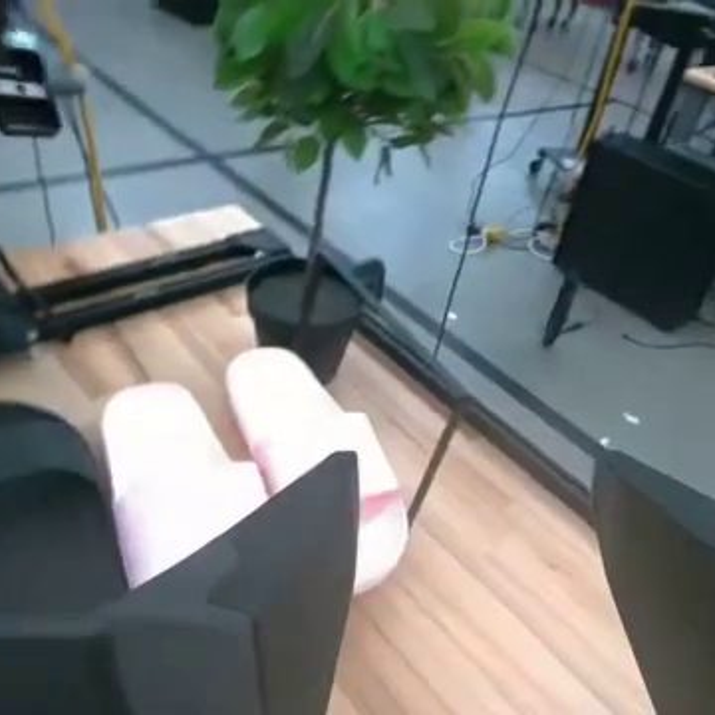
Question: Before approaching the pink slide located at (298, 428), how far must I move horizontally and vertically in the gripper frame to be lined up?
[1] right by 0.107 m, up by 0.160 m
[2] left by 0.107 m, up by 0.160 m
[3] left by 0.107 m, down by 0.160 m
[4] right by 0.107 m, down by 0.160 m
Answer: [3] left by 0.107 m, down by 0.160 m

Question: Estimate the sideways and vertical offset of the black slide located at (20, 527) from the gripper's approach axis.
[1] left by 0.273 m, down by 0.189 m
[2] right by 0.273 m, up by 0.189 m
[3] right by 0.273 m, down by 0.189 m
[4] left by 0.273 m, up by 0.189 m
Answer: [1] left by 0.273 m, down by 0.189 m

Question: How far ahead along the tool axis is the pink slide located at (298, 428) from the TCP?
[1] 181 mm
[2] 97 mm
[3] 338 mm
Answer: [3] 338 mm

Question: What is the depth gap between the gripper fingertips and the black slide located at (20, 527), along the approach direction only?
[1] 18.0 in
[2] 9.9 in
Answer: [2] 9.9 in

